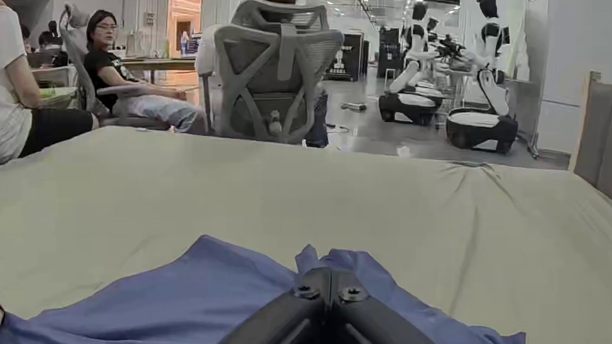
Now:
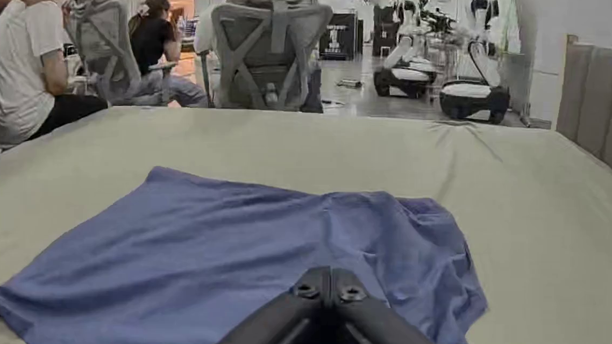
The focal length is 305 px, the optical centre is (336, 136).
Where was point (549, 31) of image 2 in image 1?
[558, 60]
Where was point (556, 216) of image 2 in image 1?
[586, 283]
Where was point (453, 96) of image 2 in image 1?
[460, 125]
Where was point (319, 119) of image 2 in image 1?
[326, 154]
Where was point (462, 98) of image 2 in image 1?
[470, 126]
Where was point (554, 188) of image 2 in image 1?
[581, 246]
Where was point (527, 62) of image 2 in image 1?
[536, 90]
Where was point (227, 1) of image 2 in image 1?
[232, 22]
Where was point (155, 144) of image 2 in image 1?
[147, 177]
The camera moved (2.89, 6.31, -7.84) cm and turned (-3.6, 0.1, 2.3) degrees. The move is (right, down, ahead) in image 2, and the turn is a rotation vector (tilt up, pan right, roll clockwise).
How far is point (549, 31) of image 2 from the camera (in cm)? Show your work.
Same point in image 1: (558, 60)
Lens distortion: too large to triangulate
Depth by eye: about 246.4 cm
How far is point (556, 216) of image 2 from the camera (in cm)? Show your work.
Same point in image 1: (586, 283)
Lens distortion: too large to triangulate
Depth by eye: about 47.3 cm
